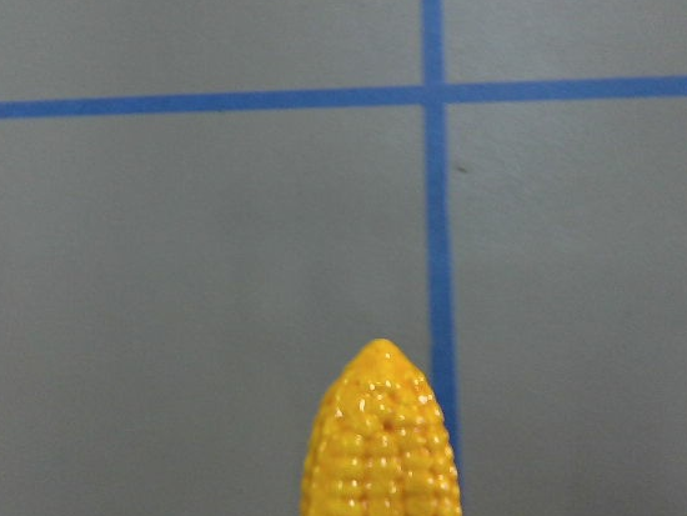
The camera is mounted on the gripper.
<question>For my depth test, please say which of the spot at pixel (527,16) and the spot at pixel (530,481) is the farther object. Tell me briefly.</question>
<answer>The more distant is the spot at pixel (527,16).</answer>
<question>the depth at the spot at pixel (35,420)? Report lengths in cm. Tell me briefly.</question>
<answer>Depth: 28 centimeters.</answer>
<question>If you stretched a string from the spot at pixel (479,218) straight to the spot at pixel (527,16), how long would it be? Report lengths in cm. Tell me briefly.</question>
<answer>About 11 centimeters.</answer>
<question>Judging from the image, how far is the spot at pixel (35,420) from the spot at pixel (140,195)? Report lengths in cm. Tell me briefly.</question>
<answer>Close to 12 centimeters.</answer>
<question>If you stretched a string from the spot at pixel (530,481) straight to the spot at pixel (641,140), how long would it be? Report lengths in cm. Tell me briefly.</question>
<answer>16 centimeters</answer>
